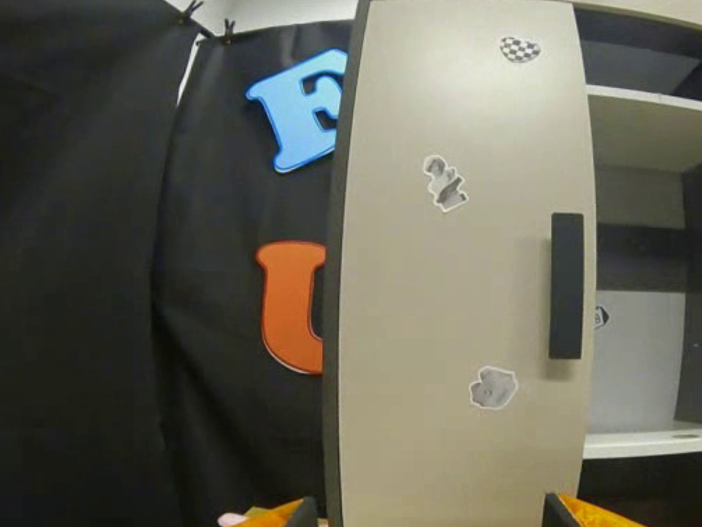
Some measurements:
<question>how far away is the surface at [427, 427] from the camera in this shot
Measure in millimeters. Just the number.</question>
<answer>393</answer>
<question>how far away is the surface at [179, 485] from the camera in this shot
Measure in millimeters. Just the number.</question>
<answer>887</answer>
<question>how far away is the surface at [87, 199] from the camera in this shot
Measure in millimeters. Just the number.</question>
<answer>728</answer>
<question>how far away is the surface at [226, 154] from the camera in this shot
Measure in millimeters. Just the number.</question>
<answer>957</answer>
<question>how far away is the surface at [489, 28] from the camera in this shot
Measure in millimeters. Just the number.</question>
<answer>424</answer>
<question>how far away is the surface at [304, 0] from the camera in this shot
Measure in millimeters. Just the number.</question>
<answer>1038</answer>
